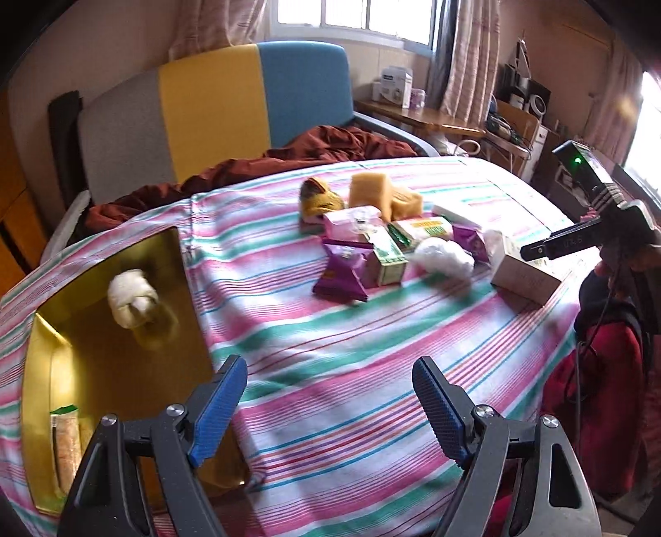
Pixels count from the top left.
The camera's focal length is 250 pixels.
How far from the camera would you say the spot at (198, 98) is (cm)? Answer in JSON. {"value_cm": 62.0}
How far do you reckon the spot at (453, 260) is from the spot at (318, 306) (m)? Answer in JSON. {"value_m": 0.164}
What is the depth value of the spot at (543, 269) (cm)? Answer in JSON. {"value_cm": 23.7}
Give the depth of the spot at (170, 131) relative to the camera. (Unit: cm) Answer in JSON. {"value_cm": 64.1}
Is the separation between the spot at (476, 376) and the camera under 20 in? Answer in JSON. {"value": true}
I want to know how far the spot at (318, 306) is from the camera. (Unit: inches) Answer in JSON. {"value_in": 10.1}
